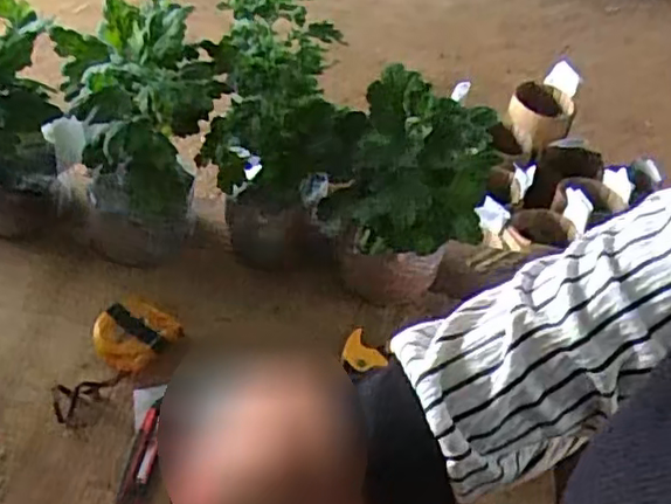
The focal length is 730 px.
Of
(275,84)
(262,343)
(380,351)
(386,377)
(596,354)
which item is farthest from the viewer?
(262,343)

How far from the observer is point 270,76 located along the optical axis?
65.8cm

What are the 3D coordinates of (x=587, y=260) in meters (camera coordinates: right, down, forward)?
(0.133, 0.004, 0.389)

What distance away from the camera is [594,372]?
0.37m

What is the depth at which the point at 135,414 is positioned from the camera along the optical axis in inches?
29.02

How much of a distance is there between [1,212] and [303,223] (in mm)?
354

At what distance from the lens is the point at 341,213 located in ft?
2.30

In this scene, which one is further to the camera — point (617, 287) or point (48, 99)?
point (48, 99)

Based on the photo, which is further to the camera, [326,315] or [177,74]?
[326,315]

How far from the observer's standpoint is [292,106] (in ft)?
2.36

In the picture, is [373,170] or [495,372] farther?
[373,170]

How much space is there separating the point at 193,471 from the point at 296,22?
0.47m

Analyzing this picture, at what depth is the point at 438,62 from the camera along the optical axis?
233.8 centimetres

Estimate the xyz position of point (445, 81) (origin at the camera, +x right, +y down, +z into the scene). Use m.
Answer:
(0.347, -0.538, 2.280)

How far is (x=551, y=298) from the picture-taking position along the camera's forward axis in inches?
15.14

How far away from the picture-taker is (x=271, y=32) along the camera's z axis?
0.73 metres

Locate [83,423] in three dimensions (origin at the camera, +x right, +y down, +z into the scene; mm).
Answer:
(-253, 173, 726)

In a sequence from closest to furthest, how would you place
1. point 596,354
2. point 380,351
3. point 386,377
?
point 596,354, point 386,377, point 380,351

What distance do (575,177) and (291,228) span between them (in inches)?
28.92

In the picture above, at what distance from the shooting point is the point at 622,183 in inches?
51.88

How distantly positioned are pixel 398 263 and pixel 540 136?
27.51 inches

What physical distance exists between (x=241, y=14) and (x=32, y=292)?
39.2 cm

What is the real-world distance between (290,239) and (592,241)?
0.46 metres
